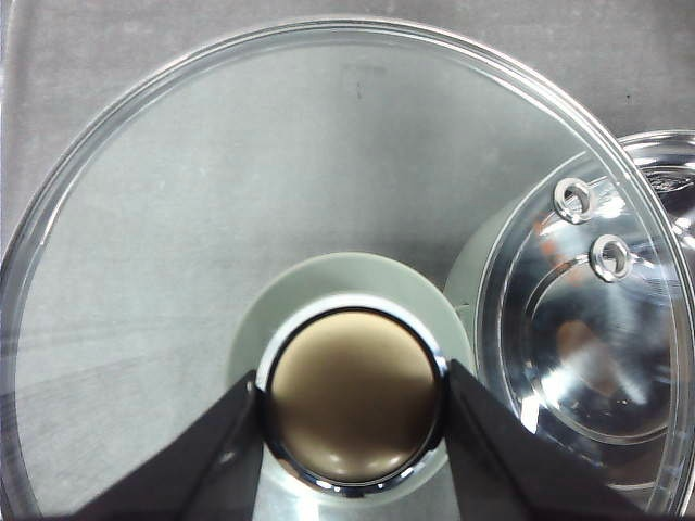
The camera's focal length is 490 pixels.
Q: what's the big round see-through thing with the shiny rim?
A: a glass lid
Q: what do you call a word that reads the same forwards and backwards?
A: it's called a palindrome.
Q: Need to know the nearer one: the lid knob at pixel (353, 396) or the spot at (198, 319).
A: the lid knob at pixel (353, 396)
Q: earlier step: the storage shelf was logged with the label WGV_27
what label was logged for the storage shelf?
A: WGV_27
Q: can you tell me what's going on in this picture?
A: a gripper is at the knob of a clear glass lid, with shiny metal cookware off to the right on a grey surface.
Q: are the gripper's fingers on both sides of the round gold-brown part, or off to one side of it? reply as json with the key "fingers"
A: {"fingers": "both sides"}
